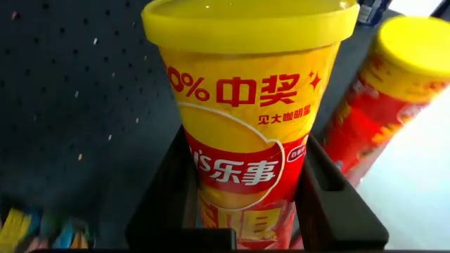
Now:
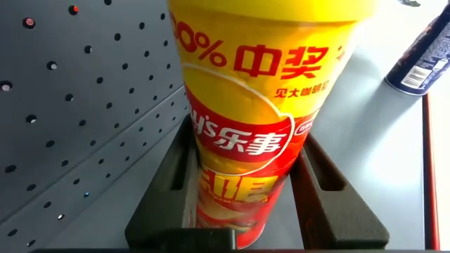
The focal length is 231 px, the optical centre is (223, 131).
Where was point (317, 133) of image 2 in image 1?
hidden
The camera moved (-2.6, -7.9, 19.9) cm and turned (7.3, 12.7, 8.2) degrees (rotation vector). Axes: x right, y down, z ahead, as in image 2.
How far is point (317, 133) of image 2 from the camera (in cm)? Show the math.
In image 1: hidden, so can't triangulate
Depth by eye ≈ 30.4 cm
